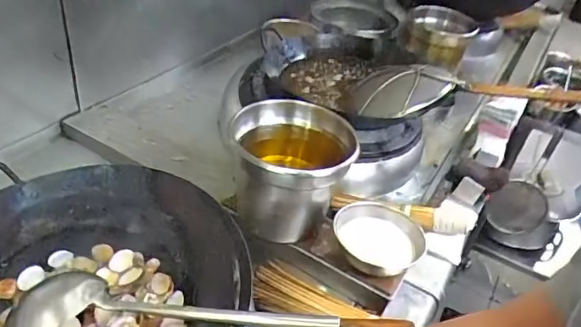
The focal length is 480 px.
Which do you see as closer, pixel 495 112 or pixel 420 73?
pixel 420 73

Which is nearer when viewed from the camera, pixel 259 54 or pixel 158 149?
pixel 158 149

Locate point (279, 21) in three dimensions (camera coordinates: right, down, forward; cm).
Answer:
(-3.7, -47.4, 159.8)

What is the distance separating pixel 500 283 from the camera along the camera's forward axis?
202.8cm

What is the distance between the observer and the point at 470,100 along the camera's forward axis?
1.459m

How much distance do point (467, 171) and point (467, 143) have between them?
11.60 inches

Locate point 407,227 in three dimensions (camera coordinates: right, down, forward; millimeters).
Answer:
(230, 126, 939)

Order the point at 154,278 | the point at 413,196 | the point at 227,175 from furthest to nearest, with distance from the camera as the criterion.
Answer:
the point at 413,196 → the point at 227,175 → the point at 154,278

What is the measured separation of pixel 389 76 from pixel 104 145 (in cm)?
69.6

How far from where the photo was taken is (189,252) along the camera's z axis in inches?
30.00

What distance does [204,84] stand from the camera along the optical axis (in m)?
1.481

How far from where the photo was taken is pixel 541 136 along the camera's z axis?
1427mm

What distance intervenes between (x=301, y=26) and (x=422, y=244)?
937 mm

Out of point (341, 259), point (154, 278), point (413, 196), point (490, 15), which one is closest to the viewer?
point (154, 278)

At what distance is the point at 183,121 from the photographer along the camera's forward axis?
1.350m

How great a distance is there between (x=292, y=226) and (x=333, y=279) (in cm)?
12.8

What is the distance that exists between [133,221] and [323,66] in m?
0.746

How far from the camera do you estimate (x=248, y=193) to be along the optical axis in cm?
89.4

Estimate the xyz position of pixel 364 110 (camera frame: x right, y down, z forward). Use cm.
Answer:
(16.6, -11.9, 108.0)

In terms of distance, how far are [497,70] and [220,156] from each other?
1433 mm

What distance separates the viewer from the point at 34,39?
126.4 cm

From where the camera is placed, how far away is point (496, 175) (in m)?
1.086

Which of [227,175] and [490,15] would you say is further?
[490,15]
